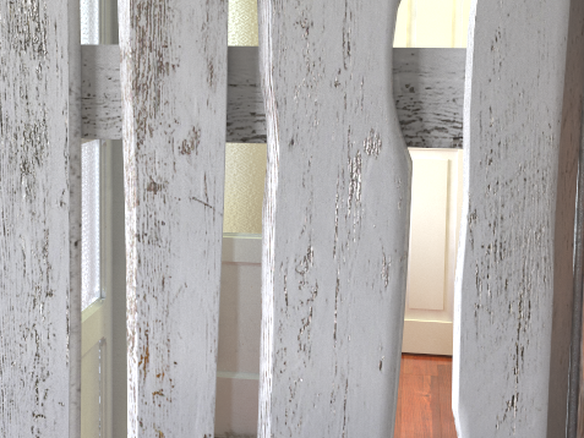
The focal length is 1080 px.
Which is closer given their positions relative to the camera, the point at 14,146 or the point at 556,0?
the point at 556,0

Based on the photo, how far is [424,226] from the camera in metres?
4.82

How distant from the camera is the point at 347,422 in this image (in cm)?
136

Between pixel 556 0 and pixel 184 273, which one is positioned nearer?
pixel 556 0

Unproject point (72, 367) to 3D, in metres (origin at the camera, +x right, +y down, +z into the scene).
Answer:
(-0.28, 0.19, 1.39)

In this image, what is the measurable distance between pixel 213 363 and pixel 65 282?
0.70ft

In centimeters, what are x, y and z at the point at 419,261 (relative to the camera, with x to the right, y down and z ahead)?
(55, 18, 484)

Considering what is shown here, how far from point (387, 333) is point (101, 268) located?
1.57 m

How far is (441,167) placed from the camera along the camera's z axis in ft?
15.6

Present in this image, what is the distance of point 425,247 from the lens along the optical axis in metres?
4.83

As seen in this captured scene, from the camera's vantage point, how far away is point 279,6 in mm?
1282

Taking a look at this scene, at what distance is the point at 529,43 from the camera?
49.5 inches

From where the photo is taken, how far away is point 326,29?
50.4 inches

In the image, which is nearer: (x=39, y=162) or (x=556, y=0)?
(x=556, y=0)

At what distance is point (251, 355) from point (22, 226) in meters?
2.50

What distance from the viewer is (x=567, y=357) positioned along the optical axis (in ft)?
4.36

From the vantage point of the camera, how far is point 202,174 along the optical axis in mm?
1324

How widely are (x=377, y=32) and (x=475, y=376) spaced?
1.40ft

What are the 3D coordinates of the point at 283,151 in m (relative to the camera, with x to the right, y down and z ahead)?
(-0.01, -0.08, 1.31)

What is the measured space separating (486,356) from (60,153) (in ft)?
1.88

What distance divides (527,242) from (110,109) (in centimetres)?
53
